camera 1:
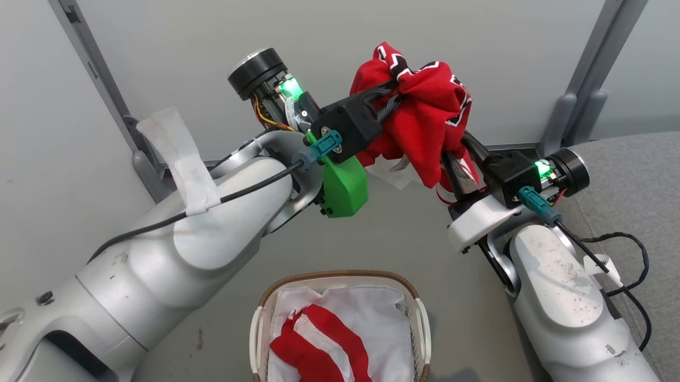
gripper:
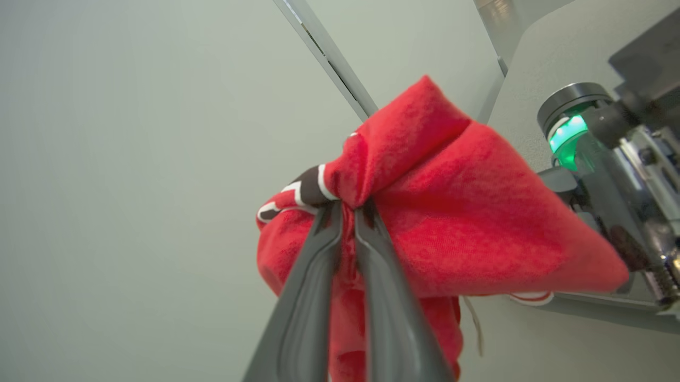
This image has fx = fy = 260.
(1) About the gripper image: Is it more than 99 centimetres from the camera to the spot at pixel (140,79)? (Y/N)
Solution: N
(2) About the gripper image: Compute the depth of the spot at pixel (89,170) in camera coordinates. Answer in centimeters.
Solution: Approx. 36.5 centimetres
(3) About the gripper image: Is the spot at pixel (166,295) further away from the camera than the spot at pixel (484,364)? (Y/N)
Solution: N
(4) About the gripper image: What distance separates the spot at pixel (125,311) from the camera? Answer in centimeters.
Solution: Approx. 38.4 centimetres
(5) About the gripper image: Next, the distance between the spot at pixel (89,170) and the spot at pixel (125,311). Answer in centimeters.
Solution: Approx. 22.5 centimetres
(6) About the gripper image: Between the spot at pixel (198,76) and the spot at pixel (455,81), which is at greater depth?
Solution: The spot at pixel (455,81)
